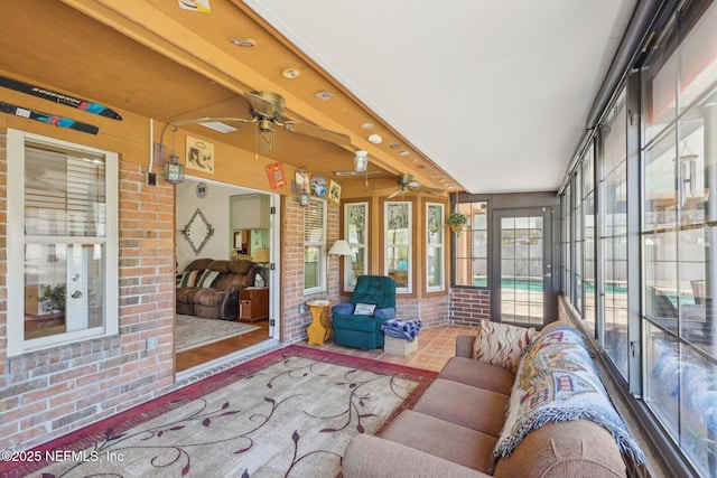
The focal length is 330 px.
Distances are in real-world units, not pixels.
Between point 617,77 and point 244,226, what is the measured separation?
248 inches

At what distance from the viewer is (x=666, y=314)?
1.29 metres

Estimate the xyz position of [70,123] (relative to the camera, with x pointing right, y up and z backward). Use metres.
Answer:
(-2.07, 0.83, -2.37)

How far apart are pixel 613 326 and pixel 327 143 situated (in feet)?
9.00

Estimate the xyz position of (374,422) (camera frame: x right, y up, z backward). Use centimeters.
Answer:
(12, -138, -248)

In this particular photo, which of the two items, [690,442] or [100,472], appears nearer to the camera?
[690,442]

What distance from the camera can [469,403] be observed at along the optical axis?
1965 mm

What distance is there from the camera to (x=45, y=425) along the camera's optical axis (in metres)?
2.24

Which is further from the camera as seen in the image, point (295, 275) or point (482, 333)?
point (295, 275)

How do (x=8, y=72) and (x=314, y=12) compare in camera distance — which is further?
(x=8, y=72)

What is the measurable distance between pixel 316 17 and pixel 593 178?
2.49 metres

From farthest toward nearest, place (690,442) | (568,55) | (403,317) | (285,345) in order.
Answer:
(403,317) → (285,345) → (568,55) → (690,442)

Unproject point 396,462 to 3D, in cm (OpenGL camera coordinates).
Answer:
(13, -80, -118)

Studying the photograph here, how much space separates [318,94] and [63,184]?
6.62ft

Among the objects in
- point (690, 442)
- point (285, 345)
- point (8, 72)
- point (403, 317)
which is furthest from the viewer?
point (403, 317)

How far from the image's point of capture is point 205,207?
7.23m

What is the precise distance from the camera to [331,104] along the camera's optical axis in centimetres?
238

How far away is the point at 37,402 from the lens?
221 centimetres

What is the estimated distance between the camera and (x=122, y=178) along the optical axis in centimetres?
268

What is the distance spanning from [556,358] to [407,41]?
170 centimetres

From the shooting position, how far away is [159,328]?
9.55ft

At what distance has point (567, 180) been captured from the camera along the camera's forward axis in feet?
14.3

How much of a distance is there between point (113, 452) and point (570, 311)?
4363 mm
